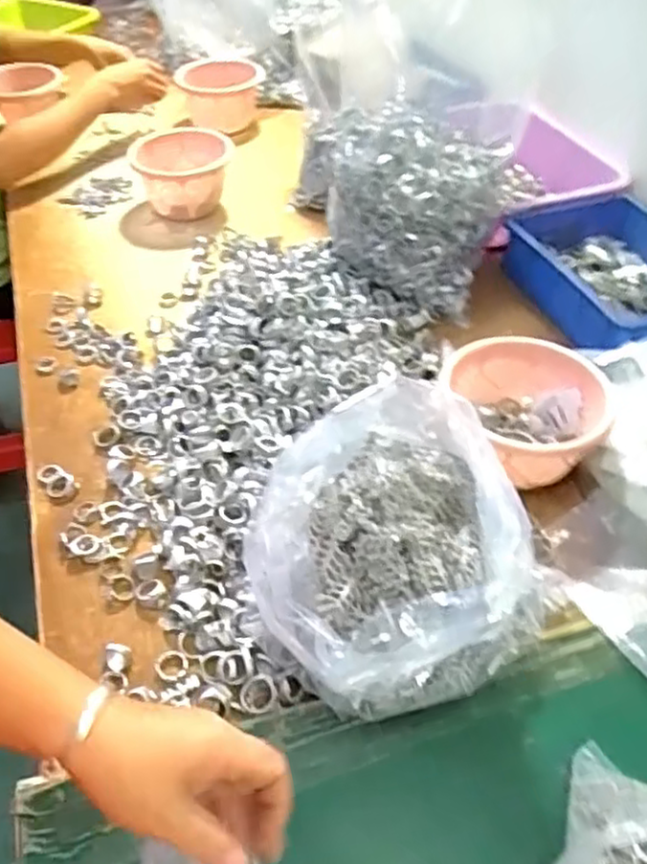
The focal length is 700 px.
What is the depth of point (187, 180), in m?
1.013
